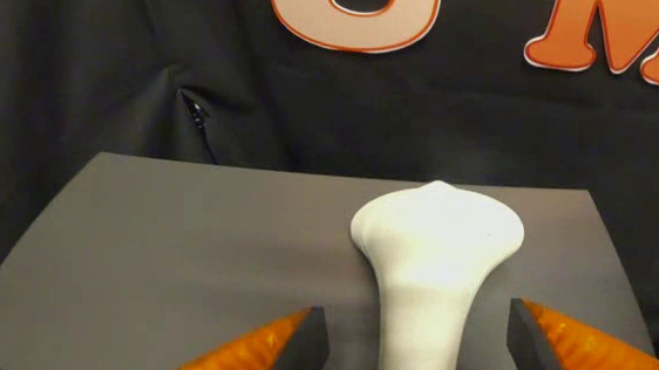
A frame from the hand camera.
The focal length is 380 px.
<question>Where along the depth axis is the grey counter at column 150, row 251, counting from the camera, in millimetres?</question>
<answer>273 millimeters</answer>
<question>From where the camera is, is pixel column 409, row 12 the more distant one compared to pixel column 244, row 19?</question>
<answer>no</answer>
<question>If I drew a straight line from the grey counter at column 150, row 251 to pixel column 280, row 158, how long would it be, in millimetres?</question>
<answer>651 millimeters</answer>
